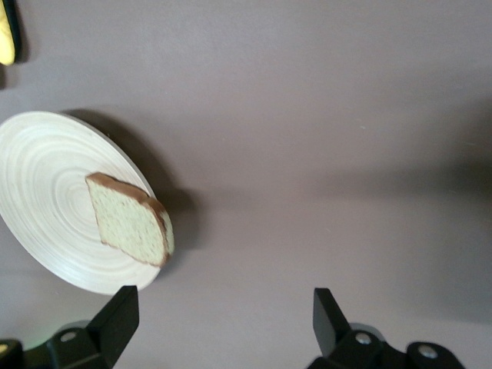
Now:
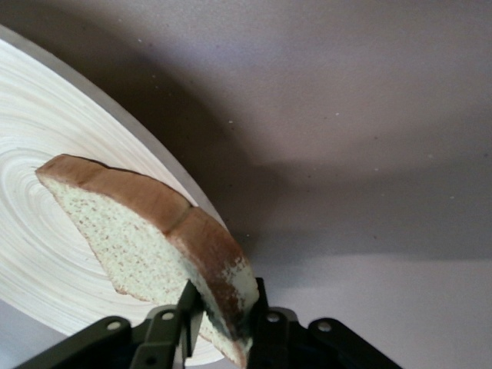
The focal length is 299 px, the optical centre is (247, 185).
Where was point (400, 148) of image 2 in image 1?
[226, 193]
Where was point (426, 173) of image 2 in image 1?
[234, 203]
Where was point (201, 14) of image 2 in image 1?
[168, 140]
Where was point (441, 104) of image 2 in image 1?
[236, 182]
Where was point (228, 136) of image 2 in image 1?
[171, 179]
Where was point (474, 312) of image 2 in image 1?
[258, 266]
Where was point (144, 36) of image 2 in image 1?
[147, 140]
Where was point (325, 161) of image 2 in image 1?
[203, 194]
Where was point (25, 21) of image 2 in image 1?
[102, 124]
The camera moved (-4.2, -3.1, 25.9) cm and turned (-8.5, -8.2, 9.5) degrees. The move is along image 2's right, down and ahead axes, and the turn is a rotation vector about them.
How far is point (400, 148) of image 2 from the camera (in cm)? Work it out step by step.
Same point in image 1: (226, 193)
Lens distortion: small
With the camera's turn undone = (226, 193) rotated by (8.5, 8.2, -9.5) degrees = (267, 148)
Parallax in x = 267 - 400 = -133 px
Pixels from centre = 267 - 247 = 20 px
Depth = (focal length * move right - pixels from centre * move ahead) / parallax = (299 * (-4.2) - 20 * 25.9) / (-133) = (-1255.8 - 518) / (-133) = -1773.8 / (-133) = 13.3 cm
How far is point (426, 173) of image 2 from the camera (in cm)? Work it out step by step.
Same point in image 1: (234, 203)
Lens distortion: small
With the camera's turn undone = (234, 203) rotated by (8.5, 8.2, -9.5) degrees = (276, 157)
Parallax in x = 276 - 426 = -150 px
Pixels from centre = 276 - 247 = 29 px
Depth = (focal length * move right - pixels from centre * move ahead) / parallax = (299 * (-4.2) - 29 * 25.9) / (-150) = (-1255.8 - 751.1) / (-150) = -2006.9 / (-150) = 13.4 cm
